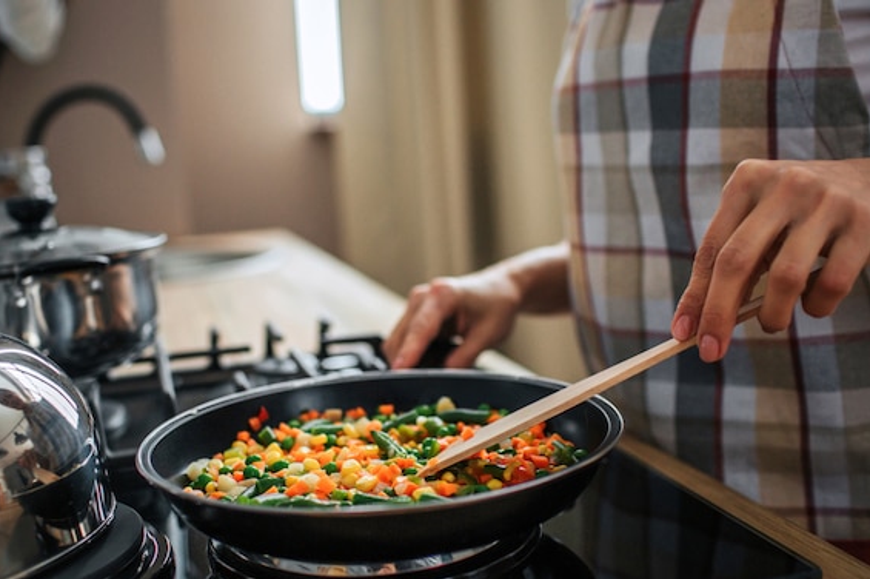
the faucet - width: 0.17 meters
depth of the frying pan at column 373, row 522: 0.79 meters
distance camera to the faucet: 1.97 meters
